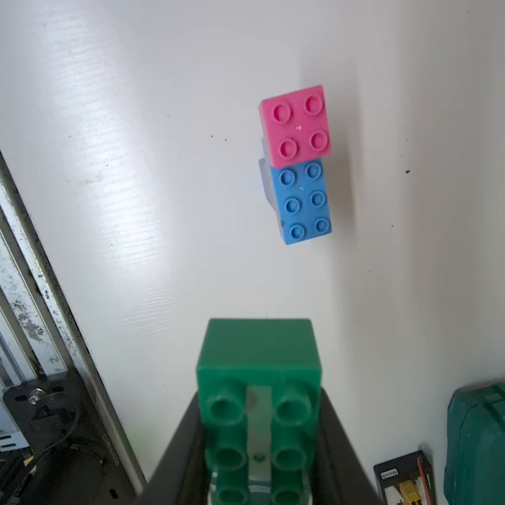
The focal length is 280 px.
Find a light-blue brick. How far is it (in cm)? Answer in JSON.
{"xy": [305, 203], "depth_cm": 17.9}
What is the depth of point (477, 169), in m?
0.267
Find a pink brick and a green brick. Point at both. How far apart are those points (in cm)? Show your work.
Pink brick: pixel (297, 124), depth ≈ 15.8 cm
Green brick: pixel (259, 394), depth ≈ 7.5 cm
Difference in the image plane ≈ 10.3 cm
Depth difference = 15.8 − 7.5 = 8.3 cm
Straight-line distance = √(difference in the image plane² + depth difference²) = √(10.3² + 8.3²) = 13.2 cm
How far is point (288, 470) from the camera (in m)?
0.077
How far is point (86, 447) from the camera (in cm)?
28.8
